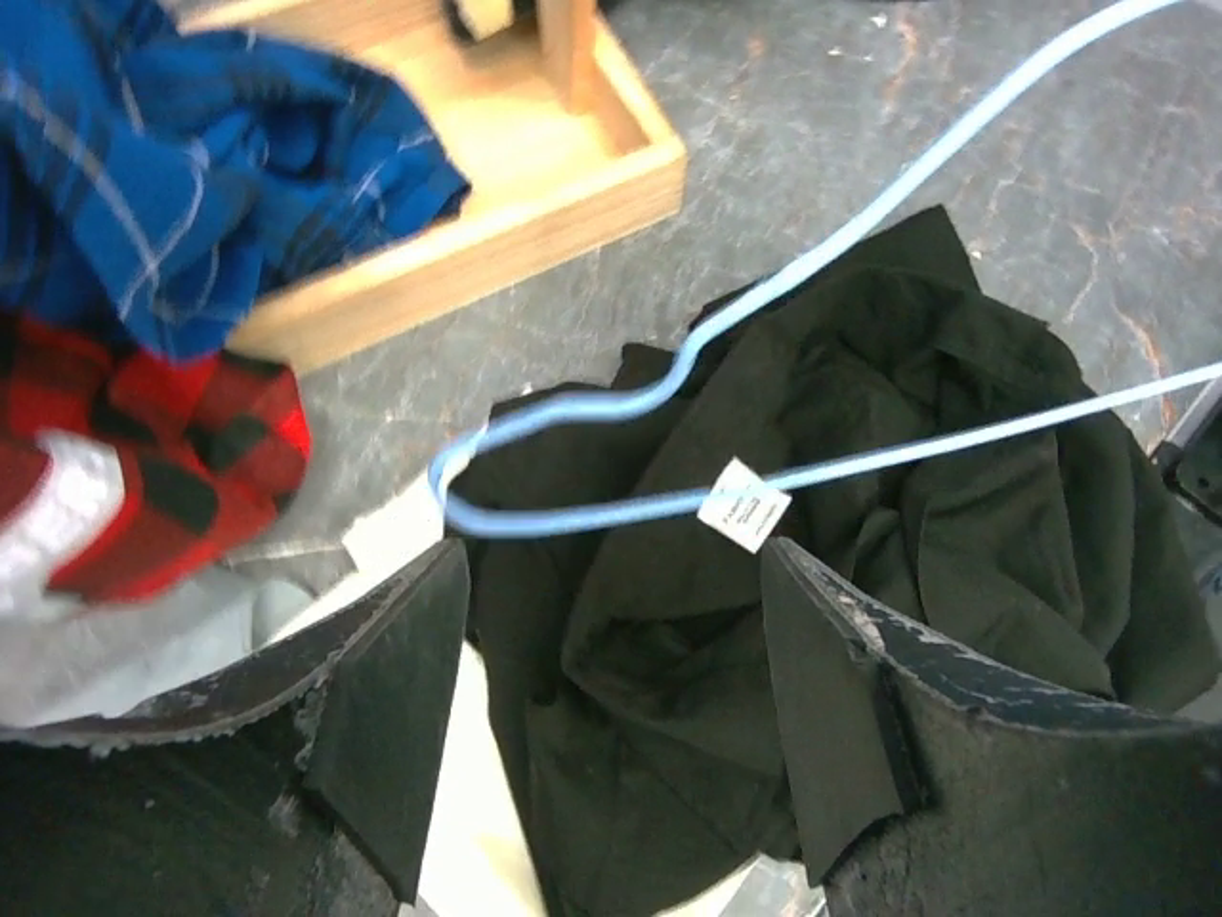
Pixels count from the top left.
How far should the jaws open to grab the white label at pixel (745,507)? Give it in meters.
about 0.03 meters
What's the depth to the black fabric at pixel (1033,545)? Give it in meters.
about 0.34 meters
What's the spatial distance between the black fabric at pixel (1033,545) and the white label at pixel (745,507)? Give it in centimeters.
about 14 centimeters
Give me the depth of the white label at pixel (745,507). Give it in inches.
about 13 inches
